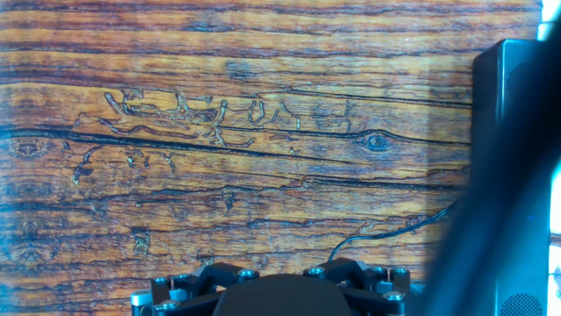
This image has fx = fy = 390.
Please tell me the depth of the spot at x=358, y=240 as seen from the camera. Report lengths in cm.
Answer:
45.2 cm or so.
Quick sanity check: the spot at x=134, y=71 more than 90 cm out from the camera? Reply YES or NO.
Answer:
NO.
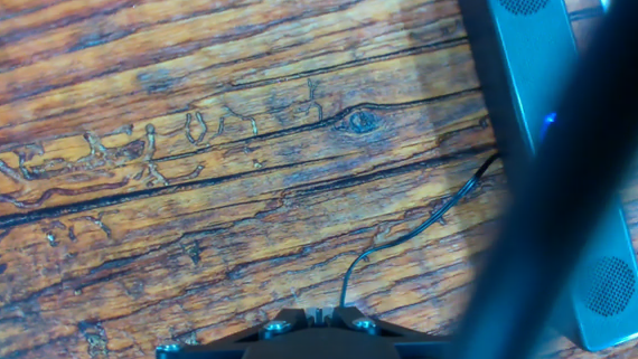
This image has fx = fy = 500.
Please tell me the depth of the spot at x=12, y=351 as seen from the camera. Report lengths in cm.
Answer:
42.4 cm or so.
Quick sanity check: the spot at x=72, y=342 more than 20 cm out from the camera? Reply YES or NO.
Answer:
YES.
